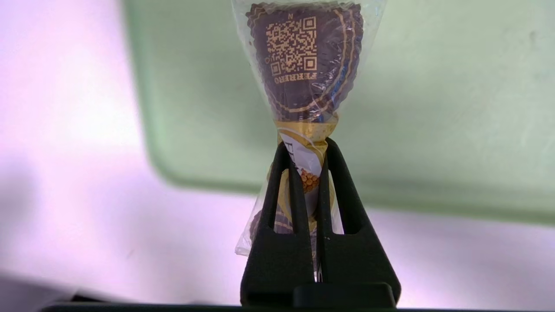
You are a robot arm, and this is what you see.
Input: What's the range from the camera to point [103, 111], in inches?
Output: 10.6 in from the camera.
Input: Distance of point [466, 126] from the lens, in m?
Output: That's 0.184 m.
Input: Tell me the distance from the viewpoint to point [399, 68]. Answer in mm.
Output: 185 mm or so.
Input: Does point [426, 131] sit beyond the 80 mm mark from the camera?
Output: yes
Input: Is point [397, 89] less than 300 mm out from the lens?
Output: yes
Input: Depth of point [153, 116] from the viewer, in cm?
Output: Roughly 25.2 cm from the viewpoint.
